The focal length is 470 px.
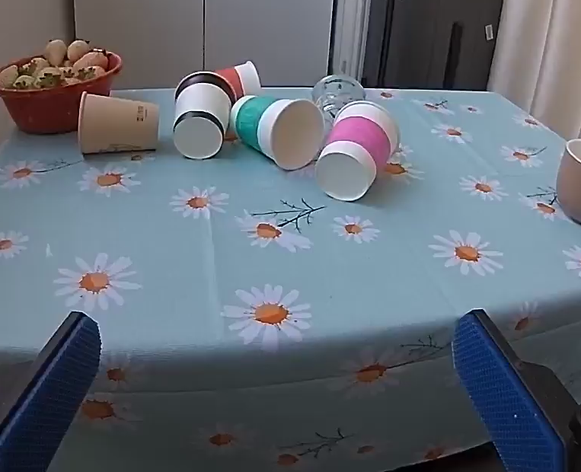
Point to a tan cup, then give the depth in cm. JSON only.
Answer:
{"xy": [118, 124], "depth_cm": 47.0}

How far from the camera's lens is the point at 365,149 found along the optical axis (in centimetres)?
43.1

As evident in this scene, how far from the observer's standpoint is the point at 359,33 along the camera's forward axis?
5.171 feet

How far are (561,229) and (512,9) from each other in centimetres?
116.0

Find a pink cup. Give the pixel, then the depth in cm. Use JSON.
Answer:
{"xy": [358, 149], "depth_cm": 42.6}

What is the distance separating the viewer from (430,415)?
0.40 m

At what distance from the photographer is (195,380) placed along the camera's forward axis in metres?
0.30

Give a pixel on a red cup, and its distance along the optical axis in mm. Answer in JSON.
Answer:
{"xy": [241, 77], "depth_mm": 561}

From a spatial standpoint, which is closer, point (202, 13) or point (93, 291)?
point (93, 291)

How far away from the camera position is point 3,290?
31.0cm

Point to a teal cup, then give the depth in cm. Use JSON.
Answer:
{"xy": [278, 130], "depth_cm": 46.3}

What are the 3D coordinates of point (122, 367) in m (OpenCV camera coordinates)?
(-0.108, 0.087, 0.285)

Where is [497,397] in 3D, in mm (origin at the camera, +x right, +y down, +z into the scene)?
(43, 35, 88)

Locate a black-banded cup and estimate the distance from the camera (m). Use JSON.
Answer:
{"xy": [202, 115], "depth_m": 0.473}

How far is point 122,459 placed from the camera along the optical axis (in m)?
0.35

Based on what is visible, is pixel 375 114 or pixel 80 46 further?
pixel 80 46

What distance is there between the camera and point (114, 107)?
468 millimetres

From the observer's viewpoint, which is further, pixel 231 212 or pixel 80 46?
pixel 80 46

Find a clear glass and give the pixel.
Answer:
(339,94)

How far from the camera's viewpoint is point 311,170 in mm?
500

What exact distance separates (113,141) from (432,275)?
352 mm

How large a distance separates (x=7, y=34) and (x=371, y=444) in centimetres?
125.0

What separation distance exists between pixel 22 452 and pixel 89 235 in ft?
1.10
